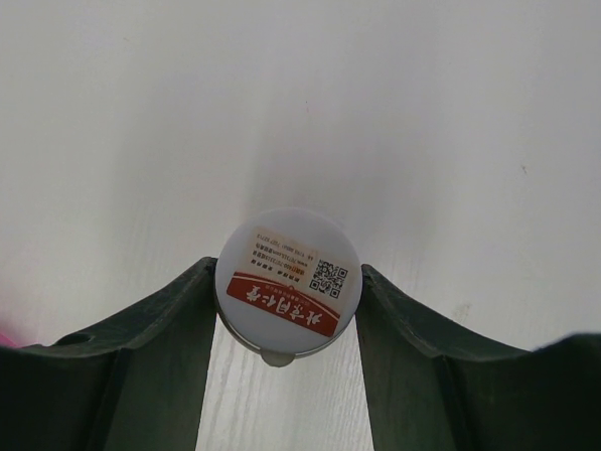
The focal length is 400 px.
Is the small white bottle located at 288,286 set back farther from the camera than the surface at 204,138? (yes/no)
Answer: no
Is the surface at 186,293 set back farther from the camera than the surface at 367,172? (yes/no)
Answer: no
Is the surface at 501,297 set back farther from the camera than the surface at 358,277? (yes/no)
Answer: yes
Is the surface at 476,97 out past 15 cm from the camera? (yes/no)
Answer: yes
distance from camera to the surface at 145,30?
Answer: 23.0 cm
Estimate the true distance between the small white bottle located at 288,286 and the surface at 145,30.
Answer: 20.2 cm
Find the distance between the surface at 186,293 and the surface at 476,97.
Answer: 20.4 cm
